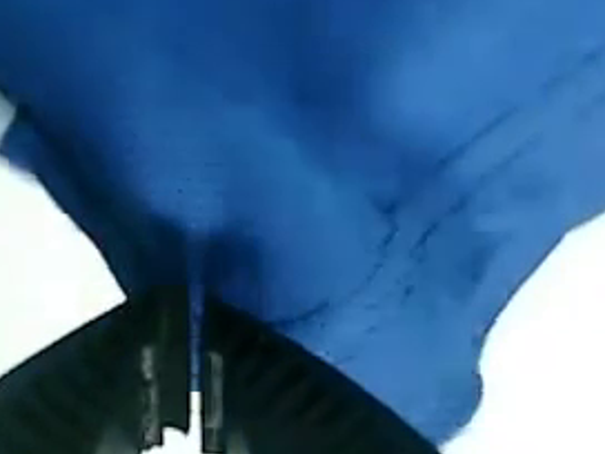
Operator: For this image, determine the depth of point (299, 7). I need it in mm.
Robot: 150
Operator: How far is point (394, 210) from me, looking through this camera (mm)?
Robot: 168
Operator: Is point (372, 159) more remote from the camera than point (72, 421)? True or false?
Robot: true
Operator: Estimate how far from the lens point (281, 397) is. I need it in mm.
Robot: 114
Operator: Work out how far point (546, 99) is from the camera's viewpoint. I need it in mm.
Robot: 157
